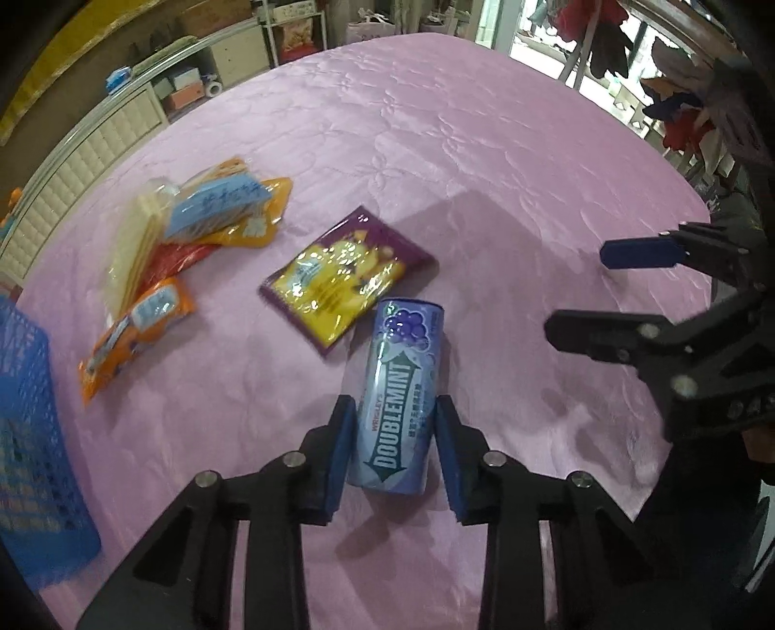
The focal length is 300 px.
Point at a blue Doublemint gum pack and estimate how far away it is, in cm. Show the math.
Location: (400, 393)
Edges: (364, 390), (435, 401)
Size in pixels = √((435 − 364)² + (401 − 390)²) = 72 px
True size ≈ 2.3 cm
Depth = focal length × true size / size in pixels = 300 × 2.3 / 72 = 9.6 cm
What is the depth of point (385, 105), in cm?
20.4
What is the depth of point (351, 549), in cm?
9.4
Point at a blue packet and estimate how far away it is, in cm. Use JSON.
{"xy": [218, 206], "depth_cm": 12.9}
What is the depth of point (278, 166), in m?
0.172
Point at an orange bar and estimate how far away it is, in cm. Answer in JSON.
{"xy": [136, 330], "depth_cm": 11.2}
